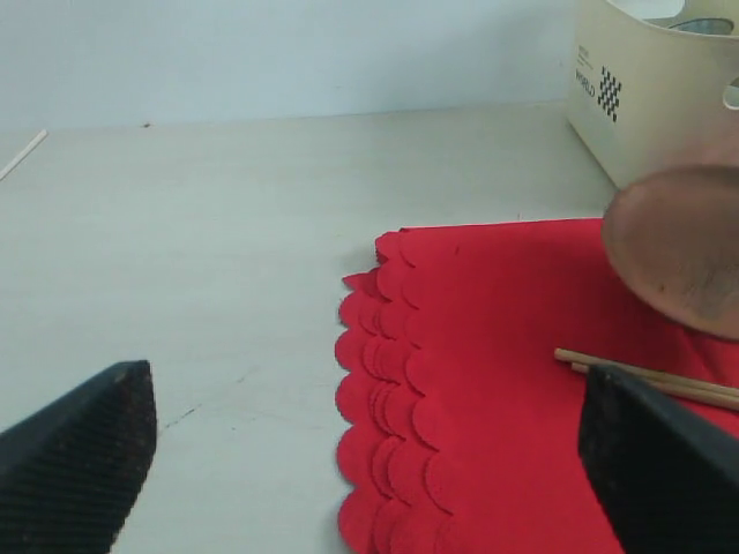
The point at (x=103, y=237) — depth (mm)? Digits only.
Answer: 442
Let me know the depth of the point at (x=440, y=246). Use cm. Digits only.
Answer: 40.0
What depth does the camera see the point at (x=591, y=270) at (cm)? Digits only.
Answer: 37.0
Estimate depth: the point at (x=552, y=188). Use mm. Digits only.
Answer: 461
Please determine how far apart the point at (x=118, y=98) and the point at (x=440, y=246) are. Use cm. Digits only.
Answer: 38.7
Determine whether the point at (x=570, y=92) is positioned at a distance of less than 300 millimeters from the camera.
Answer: nope
